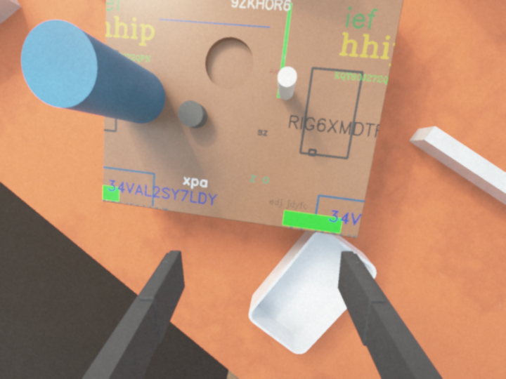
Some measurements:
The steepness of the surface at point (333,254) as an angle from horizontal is 0°.
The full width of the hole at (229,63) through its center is 2.5 centimetres.
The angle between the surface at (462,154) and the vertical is 90°.
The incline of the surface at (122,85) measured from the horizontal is 90°.
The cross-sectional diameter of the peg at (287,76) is 0.7 centimetres.
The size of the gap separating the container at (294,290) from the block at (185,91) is 0.6 centimetres.
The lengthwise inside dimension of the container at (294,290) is 8.1 centimetres.
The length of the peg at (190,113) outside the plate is 0.8 centimetres.
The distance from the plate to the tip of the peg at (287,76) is 2.6 centimetres.
